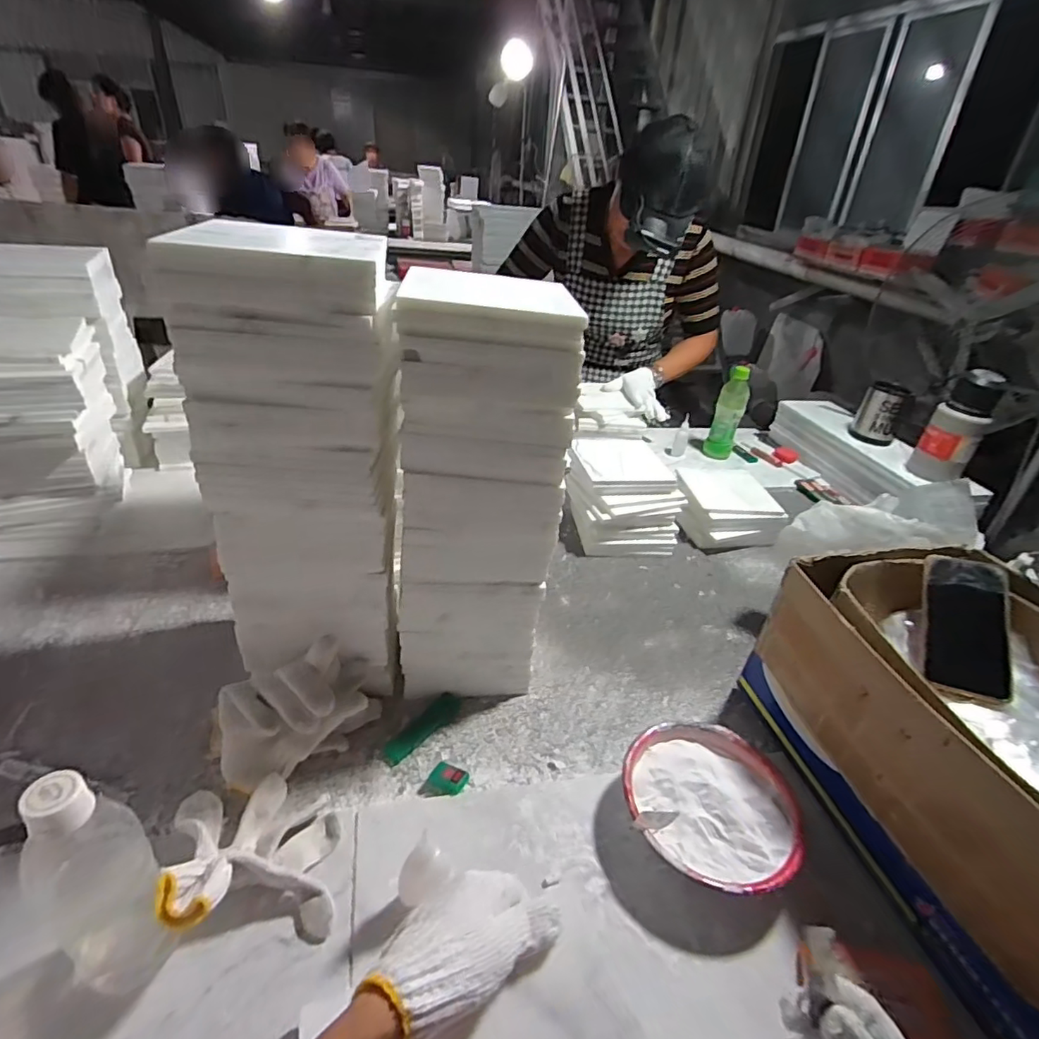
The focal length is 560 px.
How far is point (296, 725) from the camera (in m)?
0.540
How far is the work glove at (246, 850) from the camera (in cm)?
47.6
